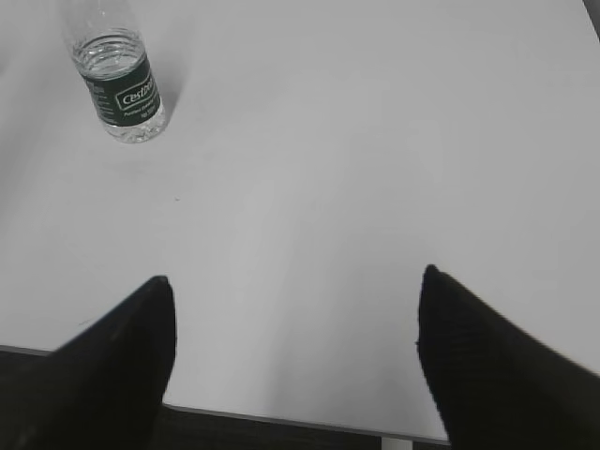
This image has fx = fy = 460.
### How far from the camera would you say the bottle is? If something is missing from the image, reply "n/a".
36.9 cm

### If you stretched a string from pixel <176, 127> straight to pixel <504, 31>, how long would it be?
38.6 cm

